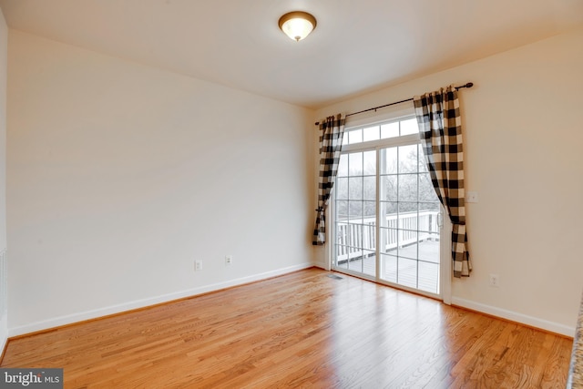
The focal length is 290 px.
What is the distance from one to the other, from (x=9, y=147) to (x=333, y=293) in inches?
137

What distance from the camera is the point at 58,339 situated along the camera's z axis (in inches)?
94.8

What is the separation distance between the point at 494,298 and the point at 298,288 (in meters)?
2.12

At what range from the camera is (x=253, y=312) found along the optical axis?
2961 mm

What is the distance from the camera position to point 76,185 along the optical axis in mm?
2699

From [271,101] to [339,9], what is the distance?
2.12m

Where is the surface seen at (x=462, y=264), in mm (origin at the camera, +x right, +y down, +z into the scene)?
(1786, 733, 2986)

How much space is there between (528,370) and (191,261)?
3.21 metres

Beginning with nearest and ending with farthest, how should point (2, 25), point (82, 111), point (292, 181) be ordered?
point (2, 25)
point (82, 111)
point (292, 181)

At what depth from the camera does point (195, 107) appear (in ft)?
11.2

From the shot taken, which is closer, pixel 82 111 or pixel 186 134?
pixel 82 111

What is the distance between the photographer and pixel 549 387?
5.92 feet

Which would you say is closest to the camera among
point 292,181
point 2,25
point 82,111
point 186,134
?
point 2,25

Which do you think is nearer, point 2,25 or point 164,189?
point 2,25

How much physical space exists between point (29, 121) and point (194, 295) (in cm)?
235

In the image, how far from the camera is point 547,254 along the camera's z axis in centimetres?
257

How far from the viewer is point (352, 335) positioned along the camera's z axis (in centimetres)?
247

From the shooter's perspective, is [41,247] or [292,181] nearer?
[41,247]

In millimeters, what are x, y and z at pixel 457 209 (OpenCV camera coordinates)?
(1763, 155, 3029)

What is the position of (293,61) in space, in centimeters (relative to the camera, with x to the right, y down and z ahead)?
(2, -139, 298)

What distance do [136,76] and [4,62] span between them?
100 centimetres

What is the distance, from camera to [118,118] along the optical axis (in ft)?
9.54

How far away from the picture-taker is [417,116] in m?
3.30
